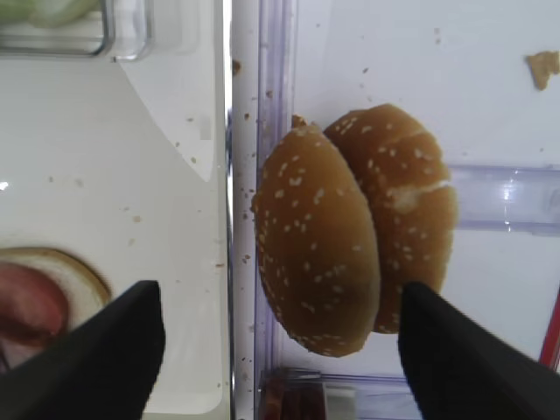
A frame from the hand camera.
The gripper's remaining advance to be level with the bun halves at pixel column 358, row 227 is nineteen millimetres.
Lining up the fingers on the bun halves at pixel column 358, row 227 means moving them twenty-three millimetres right and eighteen millimetres up.
